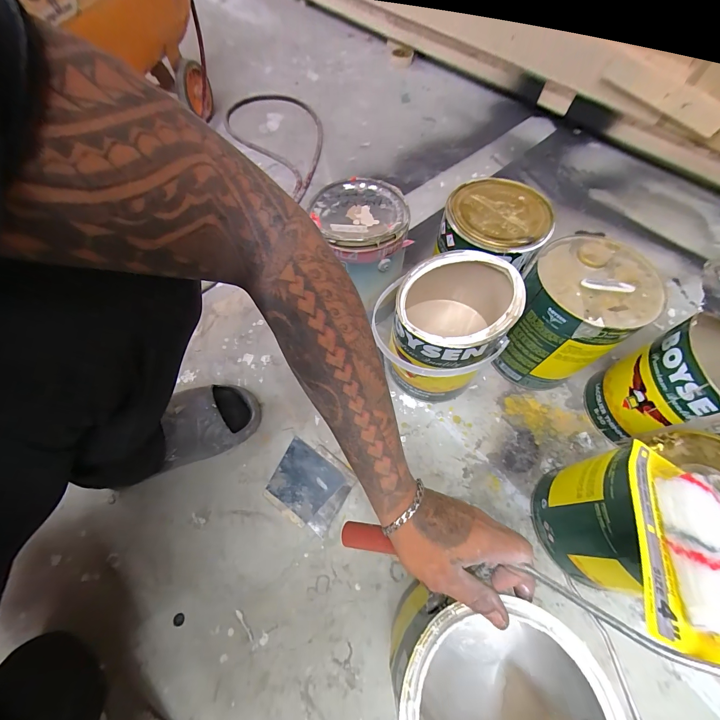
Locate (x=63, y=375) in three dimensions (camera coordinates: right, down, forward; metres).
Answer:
(-0.162, 0.009, 0.172)

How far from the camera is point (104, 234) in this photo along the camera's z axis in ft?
0.438

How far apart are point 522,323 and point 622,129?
2.625 ft

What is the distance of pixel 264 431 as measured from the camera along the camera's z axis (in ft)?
1.765

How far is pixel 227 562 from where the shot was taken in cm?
45.2

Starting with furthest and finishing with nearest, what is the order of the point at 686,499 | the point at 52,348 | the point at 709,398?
the point at 709,398 > the point at 686,499 > the point at 52,348

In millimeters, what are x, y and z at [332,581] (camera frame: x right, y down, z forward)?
(-38, 313, 444)

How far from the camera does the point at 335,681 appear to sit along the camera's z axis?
39.5 centimetres

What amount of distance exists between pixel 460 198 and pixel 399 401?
0.346 meters

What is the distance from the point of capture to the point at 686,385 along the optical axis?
0.387 metres

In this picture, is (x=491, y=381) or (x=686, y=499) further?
(x=491, y=381)

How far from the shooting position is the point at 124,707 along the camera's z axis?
36.4cm

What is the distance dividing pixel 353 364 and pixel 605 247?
46.0 cm

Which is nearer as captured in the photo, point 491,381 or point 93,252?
point 93,252

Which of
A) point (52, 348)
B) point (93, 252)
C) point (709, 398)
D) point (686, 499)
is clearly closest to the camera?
point (93, 252)

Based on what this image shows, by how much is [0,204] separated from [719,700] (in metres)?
0.794

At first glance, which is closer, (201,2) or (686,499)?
(686,499)

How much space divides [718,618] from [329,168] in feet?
3.344

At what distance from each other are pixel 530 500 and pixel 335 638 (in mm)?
343

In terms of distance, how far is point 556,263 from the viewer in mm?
439

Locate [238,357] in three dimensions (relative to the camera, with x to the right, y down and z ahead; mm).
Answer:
(-232, -4, 600)

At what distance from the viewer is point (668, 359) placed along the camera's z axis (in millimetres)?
410

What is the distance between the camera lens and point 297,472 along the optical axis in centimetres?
50.8
